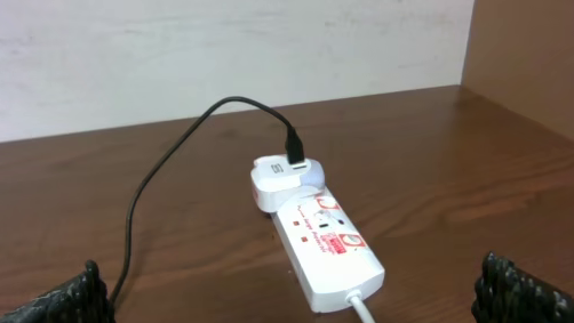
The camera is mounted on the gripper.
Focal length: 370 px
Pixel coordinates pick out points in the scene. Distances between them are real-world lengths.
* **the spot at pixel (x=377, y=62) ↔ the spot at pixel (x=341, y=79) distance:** 0.073 m
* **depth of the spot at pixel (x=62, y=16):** 0.496 m
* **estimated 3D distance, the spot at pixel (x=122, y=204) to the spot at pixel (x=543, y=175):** 0.499 m
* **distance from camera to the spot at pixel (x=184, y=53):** 0.563 m
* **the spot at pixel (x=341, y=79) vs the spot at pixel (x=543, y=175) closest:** the spot at pixel (x=543, y=175)
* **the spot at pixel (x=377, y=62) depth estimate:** 0.663 m
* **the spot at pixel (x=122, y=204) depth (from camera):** 0.413 m
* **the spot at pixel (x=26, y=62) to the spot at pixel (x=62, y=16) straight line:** 0.083 m
